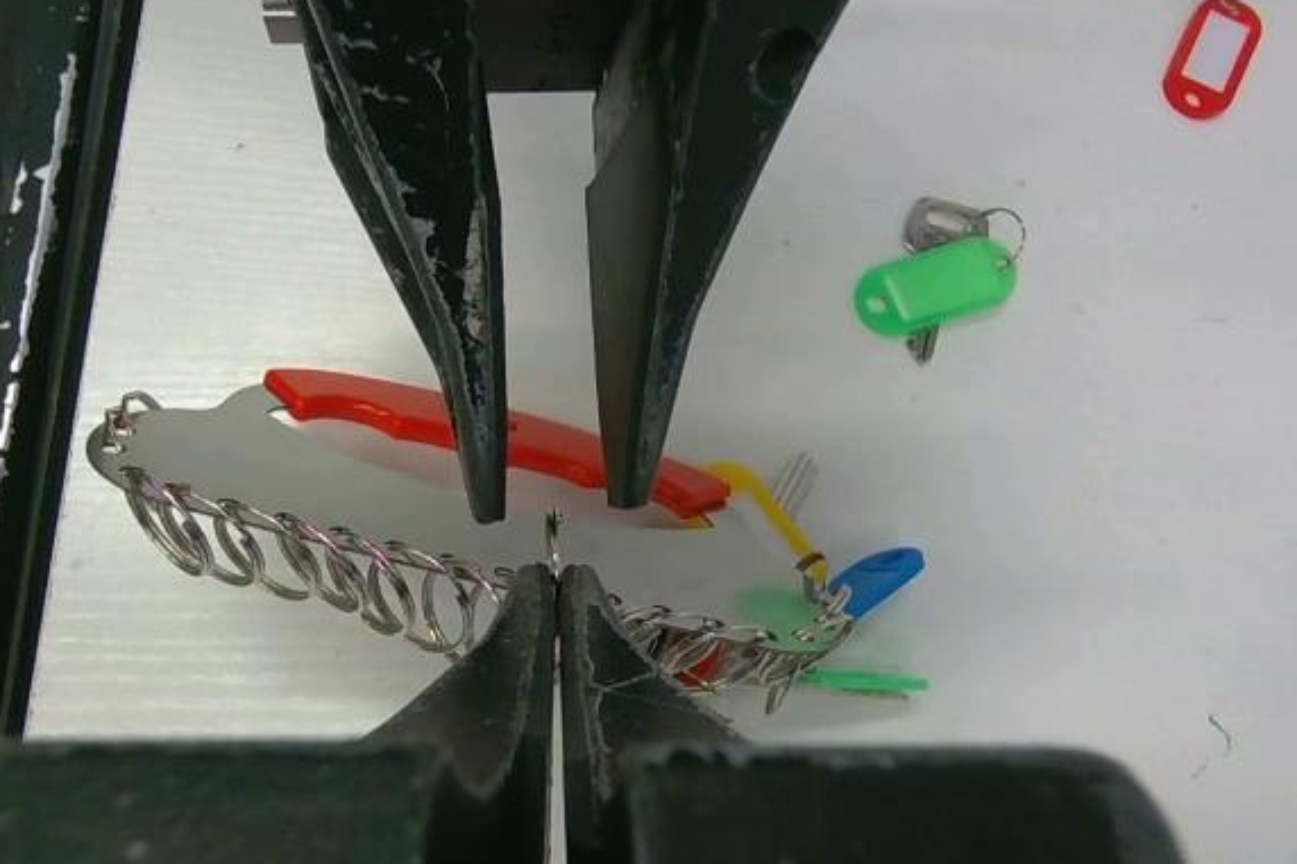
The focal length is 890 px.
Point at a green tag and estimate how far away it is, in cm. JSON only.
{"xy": [958, 280], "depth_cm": 25.2}
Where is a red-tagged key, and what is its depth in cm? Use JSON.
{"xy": [1202, 75], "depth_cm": 28.6}
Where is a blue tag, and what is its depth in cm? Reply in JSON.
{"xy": [880, 574], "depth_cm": 22.7}
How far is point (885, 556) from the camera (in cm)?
23.4
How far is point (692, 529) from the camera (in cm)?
20.1
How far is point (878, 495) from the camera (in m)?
0.242
